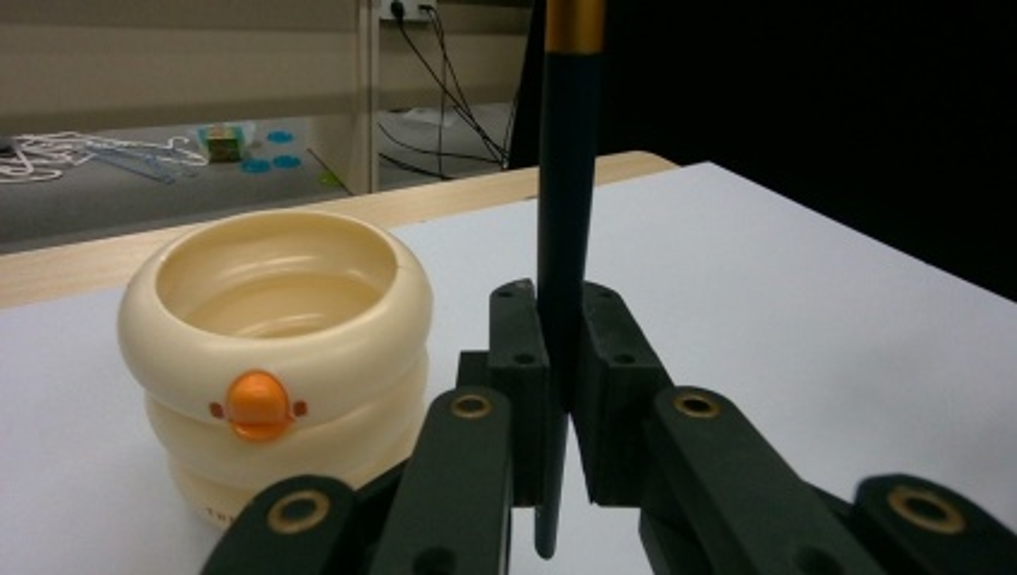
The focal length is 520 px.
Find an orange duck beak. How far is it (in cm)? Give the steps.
Position in the image: (260, 401)
Endpoints: (231, 383), (285, 431)
Size in the image = √((285 − 231)² + (431 − 383)²) = 72 px
Actual size ≈ 2.1 cm
Depth = focal length × actual size ÷ size in the image = 520 × 2.1 ÷ 72 = 15.2 cm
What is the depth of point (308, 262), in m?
0.224
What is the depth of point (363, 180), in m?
1.734
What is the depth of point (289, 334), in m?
0.236
